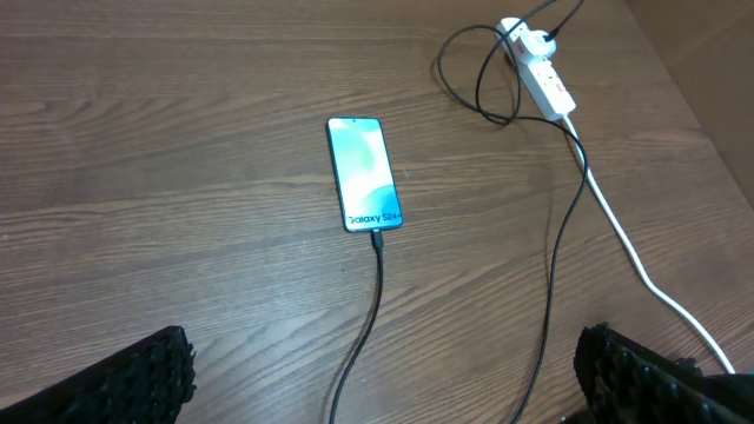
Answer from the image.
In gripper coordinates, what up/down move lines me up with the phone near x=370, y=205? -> For the arm to point straight at the phone near x=370, y=205, its up/down shift in the gripper's own frame is 12.9 cm down.
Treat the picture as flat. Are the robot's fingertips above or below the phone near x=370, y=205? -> In the picture, the robot's fingertips are below the phone near x=370, y=205.
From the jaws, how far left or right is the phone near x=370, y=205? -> Measured sideways from the fingers, the position of the phone is 0.9 cm to the left.
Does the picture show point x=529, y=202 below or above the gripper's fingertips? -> In the picture, point x=529, y=202 is above the gripper's fingertips.
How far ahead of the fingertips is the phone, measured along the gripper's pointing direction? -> The approach depth from the fingertips to the phone is about 36.1 cm.
